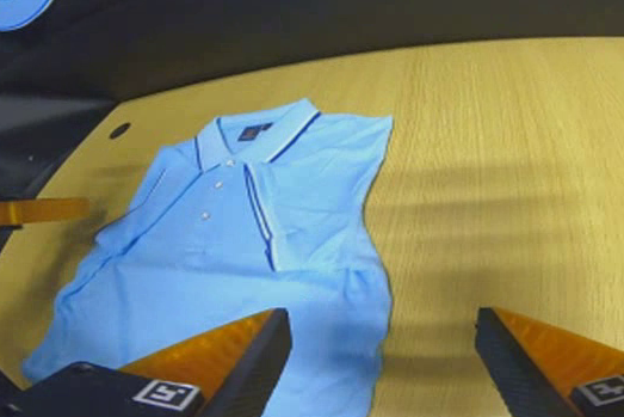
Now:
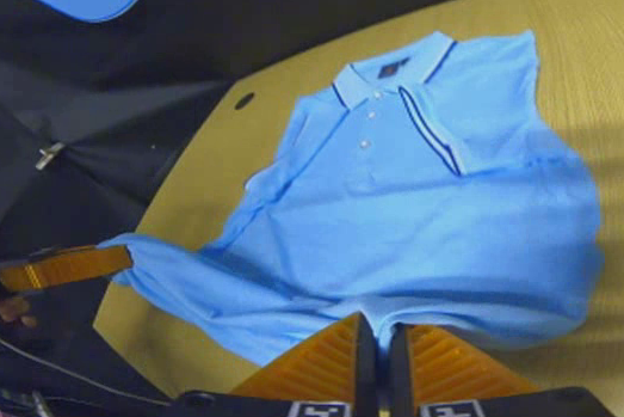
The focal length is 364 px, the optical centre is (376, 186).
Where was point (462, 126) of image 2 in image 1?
[291, 217]
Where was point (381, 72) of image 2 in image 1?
[242, 133]
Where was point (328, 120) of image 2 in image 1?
[181, 179]
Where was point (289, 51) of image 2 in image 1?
[169, 84]
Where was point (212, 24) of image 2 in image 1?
[106, 47]
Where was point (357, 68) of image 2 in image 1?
[222, 124]
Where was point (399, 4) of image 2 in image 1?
[277, 54]
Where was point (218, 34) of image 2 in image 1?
[110, 57]
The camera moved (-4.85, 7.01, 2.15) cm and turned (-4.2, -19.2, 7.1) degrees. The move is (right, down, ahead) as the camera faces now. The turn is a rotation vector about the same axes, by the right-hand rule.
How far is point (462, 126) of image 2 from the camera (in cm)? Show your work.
Match in image 1: (291, 217)
Lens distortion: too large to triangulate
Depth by eye ≈ 32.1 cm
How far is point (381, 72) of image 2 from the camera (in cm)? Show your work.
Match in image 1: (242, 133)
Lens distortion: too large to triangulate
Depth by eye ≈ 44.7 cm
